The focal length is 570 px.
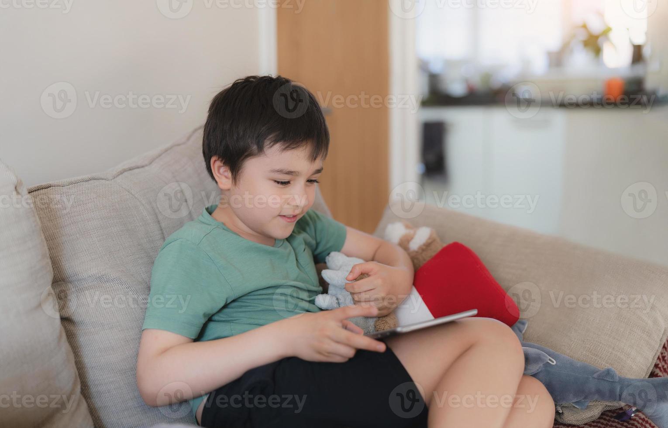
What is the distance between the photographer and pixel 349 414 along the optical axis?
0.82 meters

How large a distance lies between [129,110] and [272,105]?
2.15 ft

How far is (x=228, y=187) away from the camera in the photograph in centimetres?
102

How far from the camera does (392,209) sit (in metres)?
1.51

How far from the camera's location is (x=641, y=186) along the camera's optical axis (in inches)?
112

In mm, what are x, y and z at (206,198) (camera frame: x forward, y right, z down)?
(1162, -261, -32)

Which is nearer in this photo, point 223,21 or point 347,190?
point 223,21

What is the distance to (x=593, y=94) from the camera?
339cm

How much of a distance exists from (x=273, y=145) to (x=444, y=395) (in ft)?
1.59

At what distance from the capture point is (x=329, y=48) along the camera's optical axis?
2.61 meters

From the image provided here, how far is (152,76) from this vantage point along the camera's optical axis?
157 centimetres

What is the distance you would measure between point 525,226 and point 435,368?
2955 millimetres

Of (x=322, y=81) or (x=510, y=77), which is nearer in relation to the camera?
(x=322, y=81)

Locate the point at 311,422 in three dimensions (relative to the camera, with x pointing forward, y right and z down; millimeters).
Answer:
(815, -33, 300)

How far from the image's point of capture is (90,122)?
137 cm

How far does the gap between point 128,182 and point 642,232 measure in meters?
2.63

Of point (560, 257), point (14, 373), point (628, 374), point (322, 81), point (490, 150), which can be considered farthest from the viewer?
point (490, 150)

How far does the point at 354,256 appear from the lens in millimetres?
1257

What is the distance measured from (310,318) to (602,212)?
2645mm

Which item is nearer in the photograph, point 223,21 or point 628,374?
point 628,374

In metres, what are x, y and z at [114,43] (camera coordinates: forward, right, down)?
(1.42, -0.55, -0.43)

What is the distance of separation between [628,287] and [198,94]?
132 centimetres

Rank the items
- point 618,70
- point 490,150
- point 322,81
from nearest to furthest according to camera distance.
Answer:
point 322,81 < point 618,70 < point 490,150
